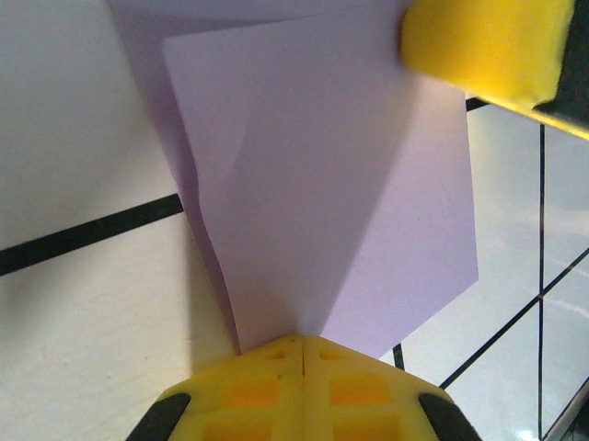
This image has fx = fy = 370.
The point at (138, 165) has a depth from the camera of 0.066 m.
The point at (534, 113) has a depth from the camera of 0.077 m.
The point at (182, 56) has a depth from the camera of 0.068 m.
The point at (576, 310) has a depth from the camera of 0.208 m.
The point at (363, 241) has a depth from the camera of 0.102 m.
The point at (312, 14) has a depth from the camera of 0.081 m.
